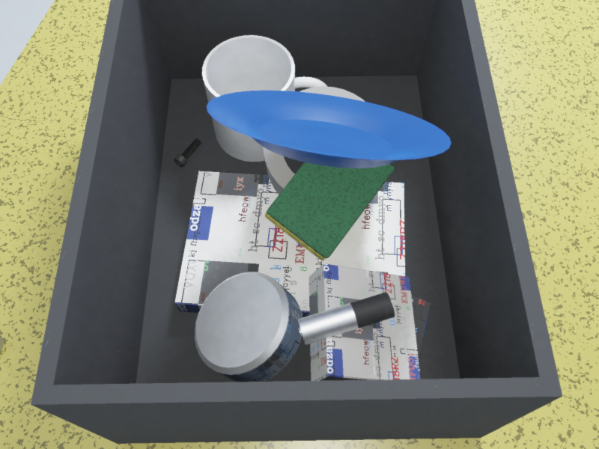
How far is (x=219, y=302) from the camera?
468 mm

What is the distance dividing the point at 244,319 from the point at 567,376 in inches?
11.20

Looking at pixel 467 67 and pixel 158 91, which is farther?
pixel 158 91

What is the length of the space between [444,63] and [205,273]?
11.46 inches

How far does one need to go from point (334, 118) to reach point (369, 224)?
11.5cm

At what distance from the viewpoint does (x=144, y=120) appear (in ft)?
1.751

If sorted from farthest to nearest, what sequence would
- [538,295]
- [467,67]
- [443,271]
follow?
1. [443,271]
2. [467,67]
3. [538,295]

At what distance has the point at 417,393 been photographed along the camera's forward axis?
0.326 metres

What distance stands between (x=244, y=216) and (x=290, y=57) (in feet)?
0.517

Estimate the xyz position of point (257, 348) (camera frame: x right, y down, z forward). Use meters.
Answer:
(-0.032, 0.093, 0.433)

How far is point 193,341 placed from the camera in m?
0.512

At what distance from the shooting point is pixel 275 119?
1.488 feet

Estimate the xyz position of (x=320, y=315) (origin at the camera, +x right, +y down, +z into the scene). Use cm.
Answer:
(1.5, 6.2, 39.4)

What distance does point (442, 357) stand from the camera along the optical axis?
0.504 m

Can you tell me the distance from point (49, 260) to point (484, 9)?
57.5 centimetres

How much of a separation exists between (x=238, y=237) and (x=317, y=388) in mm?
232

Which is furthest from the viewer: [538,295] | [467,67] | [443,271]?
[443,271]

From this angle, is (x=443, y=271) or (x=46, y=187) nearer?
(x=443, y=271)

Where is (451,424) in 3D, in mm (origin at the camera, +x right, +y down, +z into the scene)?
(108, 143, 410)

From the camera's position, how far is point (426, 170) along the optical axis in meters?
0.594

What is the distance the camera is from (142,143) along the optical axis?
527 mm

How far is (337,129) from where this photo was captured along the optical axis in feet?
1.485

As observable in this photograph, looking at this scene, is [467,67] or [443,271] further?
[443,271]
